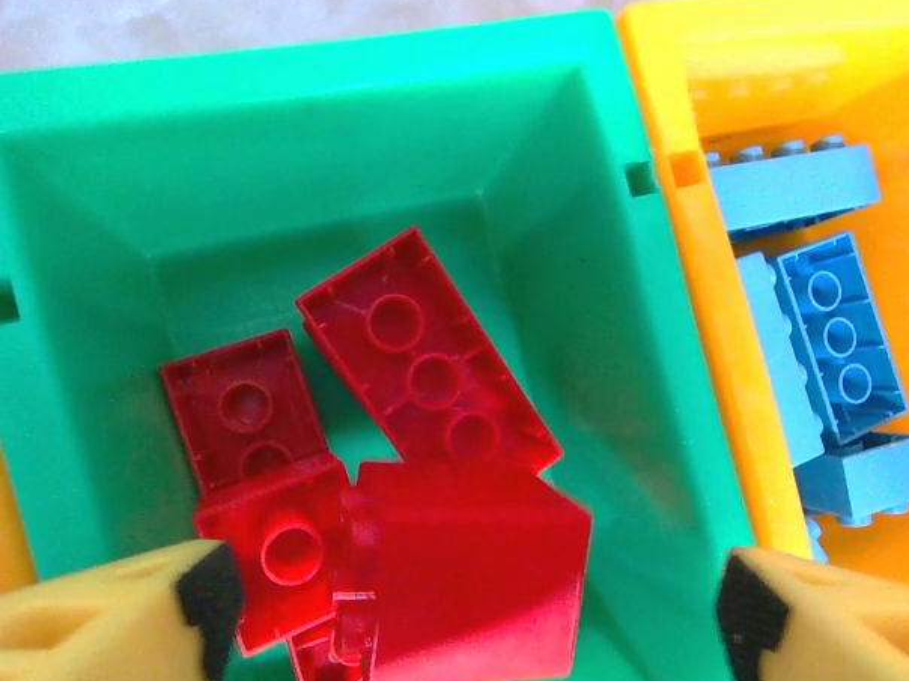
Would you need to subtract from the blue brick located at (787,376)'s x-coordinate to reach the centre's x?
Yes
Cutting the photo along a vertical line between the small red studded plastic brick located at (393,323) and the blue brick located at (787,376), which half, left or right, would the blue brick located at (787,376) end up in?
Right
